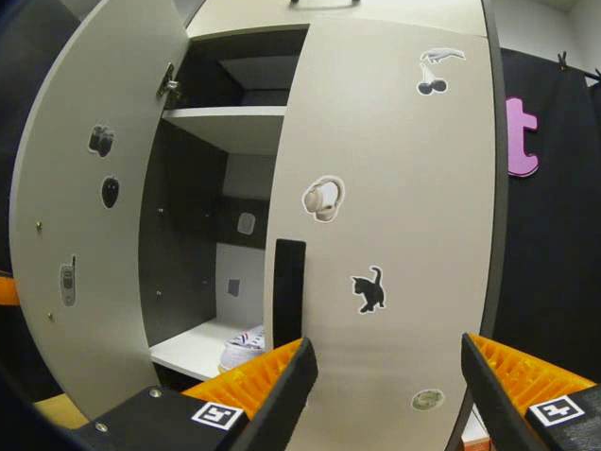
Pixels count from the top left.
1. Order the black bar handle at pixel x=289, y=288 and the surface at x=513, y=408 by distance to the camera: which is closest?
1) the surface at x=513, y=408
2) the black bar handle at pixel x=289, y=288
1
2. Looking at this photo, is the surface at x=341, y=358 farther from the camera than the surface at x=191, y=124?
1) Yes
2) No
2
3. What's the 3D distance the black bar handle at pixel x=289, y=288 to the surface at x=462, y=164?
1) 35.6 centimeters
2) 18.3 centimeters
2
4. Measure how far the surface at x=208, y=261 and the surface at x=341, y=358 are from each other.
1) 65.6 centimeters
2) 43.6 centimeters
2
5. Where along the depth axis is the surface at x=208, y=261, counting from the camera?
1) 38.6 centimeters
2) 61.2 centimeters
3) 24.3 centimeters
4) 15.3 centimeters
2
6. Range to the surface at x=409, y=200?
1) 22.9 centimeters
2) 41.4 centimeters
1
